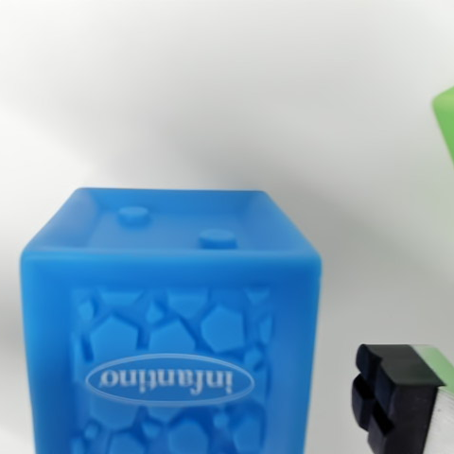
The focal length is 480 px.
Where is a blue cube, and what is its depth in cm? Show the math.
Location: (170, 302)
Edges: (24, 321), (315, 321)
Size in the image = 315 - 24 = 291 px
Physical size ≈ 5.4 cm
Depth = focal length · physical size / size in the image = 480 · 5.4 / 291 = 8.9 cm
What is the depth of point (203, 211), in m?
0.120
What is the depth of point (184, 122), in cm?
12.8
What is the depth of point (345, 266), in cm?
13.9
